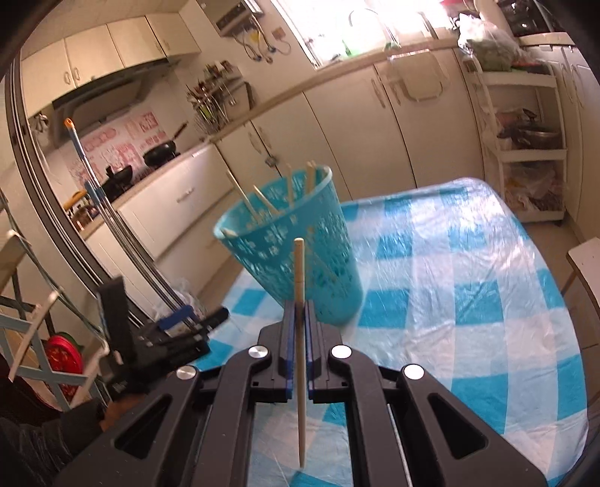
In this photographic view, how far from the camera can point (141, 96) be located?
1212 mm

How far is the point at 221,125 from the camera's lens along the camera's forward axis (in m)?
1.626

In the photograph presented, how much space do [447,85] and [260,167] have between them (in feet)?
3.680

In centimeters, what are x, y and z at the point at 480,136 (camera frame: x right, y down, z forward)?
(77.4, -49.4, 67.0)

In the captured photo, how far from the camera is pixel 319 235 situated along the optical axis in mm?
197

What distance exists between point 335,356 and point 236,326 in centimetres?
29.5

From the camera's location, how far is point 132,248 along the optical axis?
0.542 m

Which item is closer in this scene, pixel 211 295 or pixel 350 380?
pixel 350 380

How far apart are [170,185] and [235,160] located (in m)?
0.467

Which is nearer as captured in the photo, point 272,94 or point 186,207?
point 186,207

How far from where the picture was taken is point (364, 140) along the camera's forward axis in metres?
0.971

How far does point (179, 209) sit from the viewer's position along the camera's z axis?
1.132m

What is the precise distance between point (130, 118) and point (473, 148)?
2279 millimetres

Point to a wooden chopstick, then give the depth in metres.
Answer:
(298, 270), 0.114 metres

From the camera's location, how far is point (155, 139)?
4.820 feet

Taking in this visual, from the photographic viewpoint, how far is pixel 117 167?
1.226 meters

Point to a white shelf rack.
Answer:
[524,142]

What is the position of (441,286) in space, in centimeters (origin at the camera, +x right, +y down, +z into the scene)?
(16.3, 4.1, 23.0)

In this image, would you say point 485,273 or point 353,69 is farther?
point 353,69
